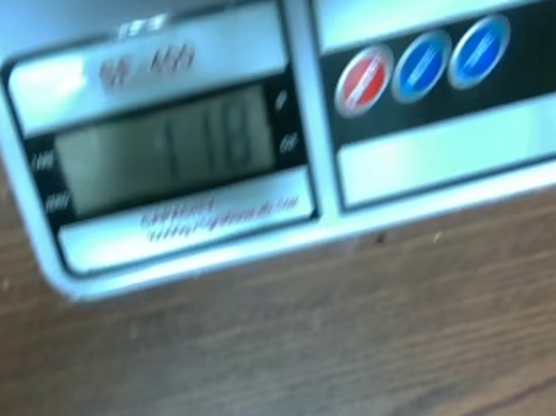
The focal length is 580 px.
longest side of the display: 52 mm
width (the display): 21 mm
